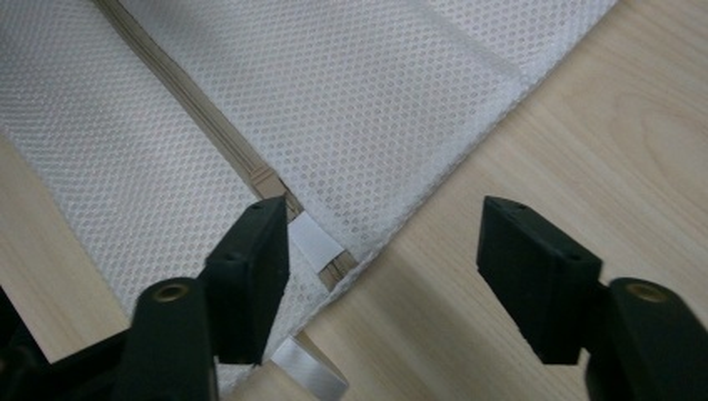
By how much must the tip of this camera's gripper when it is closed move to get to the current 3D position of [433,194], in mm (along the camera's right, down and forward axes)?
(26, -9, 44)

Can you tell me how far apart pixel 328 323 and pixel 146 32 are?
0.174 meters

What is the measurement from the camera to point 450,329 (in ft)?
0.469

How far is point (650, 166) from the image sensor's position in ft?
0.504

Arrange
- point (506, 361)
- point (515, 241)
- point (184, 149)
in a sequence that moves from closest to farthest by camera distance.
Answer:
point (515, 241) → point (506, 361) → point (184, 149)

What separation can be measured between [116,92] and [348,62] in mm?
118

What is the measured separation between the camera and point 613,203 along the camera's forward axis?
15.1cm

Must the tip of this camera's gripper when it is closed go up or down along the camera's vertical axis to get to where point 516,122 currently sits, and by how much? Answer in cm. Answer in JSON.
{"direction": "up", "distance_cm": 4.1}

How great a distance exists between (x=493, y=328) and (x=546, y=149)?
80 mm

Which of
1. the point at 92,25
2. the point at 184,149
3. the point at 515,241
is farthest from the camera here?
the point at 92,25

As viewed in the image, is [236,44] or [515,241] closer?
[515,241]

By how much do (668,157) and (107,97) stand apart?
0.262m

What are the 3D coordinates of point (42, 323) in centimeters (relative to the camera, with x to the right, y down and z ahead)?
(-13.4, 5.3, 15.6)

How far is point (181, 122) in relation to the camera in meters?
0.174

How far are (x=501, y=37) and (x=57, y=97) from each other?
0.223 metres

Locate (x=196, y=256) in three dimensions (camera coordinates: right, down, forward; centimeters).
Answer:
(-6.8, 2.4, 15.7)

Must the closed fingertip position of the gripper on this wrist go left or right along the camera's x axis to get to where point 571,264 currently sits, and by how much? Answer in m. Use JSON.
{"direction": "right", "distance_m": 0.032}

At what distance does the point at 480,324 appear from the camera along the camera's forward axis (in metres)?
0.143

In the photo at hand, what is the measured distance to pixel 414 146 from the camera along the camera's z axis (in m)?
0.162

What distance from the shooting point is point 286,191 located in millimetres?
160

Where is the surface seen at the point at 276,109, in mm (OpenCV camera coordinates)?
(-36, -43, 171)

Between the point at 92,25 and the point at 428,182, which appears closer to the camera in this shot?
the point at 428,182

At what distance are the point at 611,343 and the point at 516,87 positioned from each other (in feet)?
0.421

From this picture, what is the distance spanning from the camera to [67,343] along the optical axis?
15.3 centimetres

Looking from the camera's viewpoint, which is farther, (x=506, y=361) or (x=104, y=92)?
(x=104, y=92)

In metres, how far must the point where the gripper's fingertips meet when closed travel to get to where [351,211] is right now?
0.046

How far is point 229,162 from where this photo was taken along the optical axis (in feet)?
0.547
